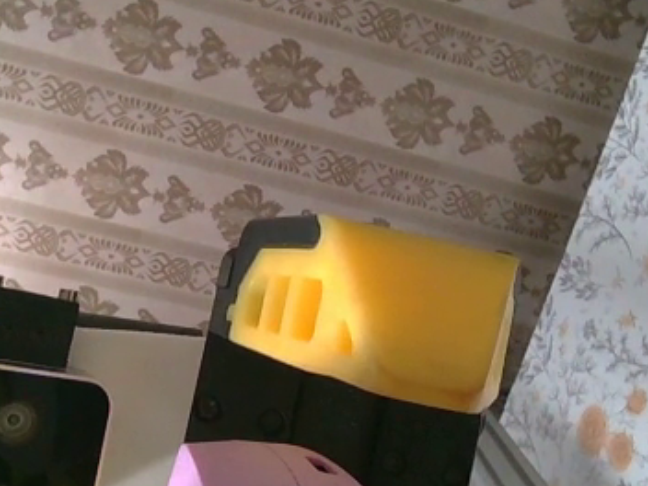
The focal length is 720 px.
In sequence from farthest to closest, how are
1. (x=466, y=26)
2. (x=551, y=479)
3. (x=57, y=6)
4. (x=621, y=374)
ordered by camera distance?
(x=466, y=26)
(x=57, y=6)
(x=551, y=479)
(x=621, y=374)

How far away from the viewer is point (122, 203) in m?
0.700

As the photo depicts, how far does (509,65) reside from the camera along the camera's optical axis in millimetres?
719

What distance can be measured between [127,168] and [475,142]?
34.3cm

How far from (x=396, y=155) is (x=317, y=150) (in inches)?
3.11

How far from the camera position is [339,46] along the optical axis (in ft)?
2.275

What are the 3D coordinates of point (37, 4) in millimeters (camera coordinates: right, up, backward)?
(-259, 215, -649)

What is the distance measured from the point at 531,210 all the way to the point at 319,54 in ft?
0.882

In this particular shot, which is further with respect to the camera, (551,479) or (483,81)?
(483,81)

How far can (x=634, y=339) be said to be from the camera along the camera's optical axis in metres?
0.554

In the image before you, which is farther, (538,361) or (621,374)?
(538,361)

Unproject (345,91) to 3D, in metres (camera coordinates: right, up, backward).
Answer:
(0.019, 0.144, -0.704)

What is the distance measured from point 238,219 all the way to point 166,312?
12.1 cm

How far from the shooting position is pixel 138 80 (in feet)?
2.217

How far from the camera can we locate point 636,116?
2.077ft

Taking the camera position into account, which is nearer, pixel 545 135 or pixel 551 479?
pixel 551 479

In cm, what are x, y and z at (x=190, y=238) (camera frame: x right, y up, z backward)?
(-13.4, 0.4, -71.7)

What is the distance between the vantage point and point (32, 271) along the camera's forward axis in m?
0.703

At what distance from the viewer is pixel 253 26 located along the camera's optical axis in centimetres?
67.9

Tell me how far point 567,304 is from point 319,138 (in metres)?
0.279

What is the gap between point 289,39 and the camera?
27.01 inches

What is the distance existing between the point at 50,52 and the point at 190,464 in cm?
64.9

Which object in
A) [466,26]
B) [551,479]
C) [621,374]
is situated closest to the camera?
[621,374]
